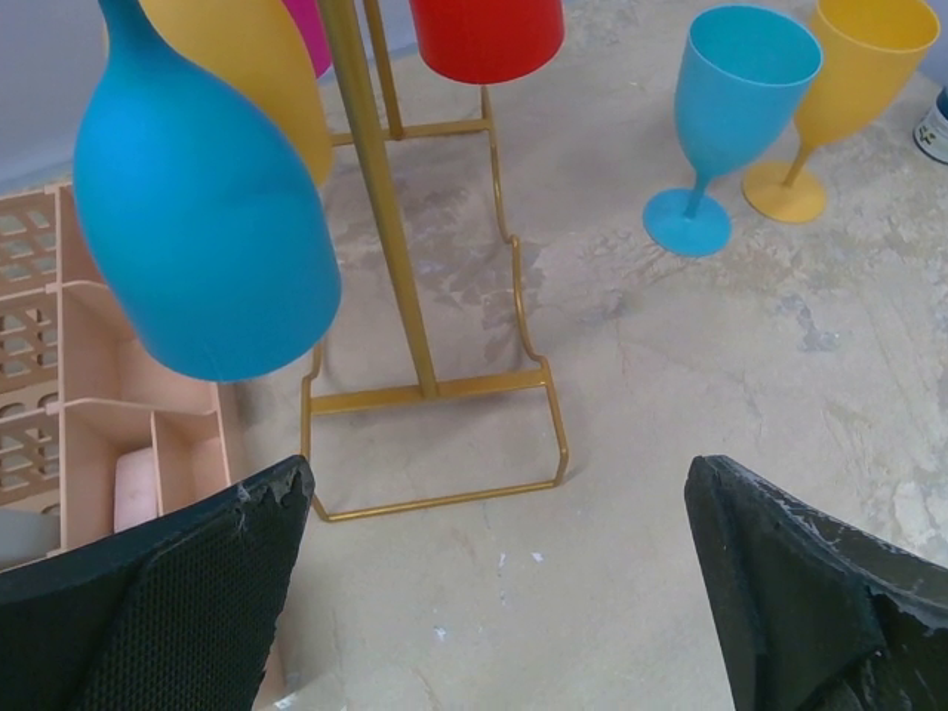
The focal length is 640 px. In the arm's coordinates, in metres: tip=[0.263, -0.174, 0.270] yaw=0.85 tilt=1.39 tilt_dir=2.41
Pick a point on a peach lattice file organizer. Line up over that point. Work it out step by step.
Peach lattice file organizer: pixel (71, 415)
Spot straight below the gripper: (503, 642)
Error right in the image ≈ -0.227 m
Error up in the image ≈ 0.091 m
Image right, in the arm's axes = (cos(yaw), sin(yaw)) = (cos(0.85), sin(0.85)) = (0.660, 0.751)
Image up, in the arm's axes = (-sin(yaw), cos(yaw)) = (-0.751, 0.660)
Move = error right × image right + error up × image up = -0.227 × (0.660, 0.751) + 0.091 × (-0.751, 0.660) = (-0.218, -0.110) m
New position = tip + move = (0.263, -0.174) + (-0.218, -0.110) = (0.045, -0.284) m
Length of the move = √((-0.218)² + (-0.110)²) = 0.244 m
Lined up already (within 0.02 m)? 0.244 ≥ 0.02, so no
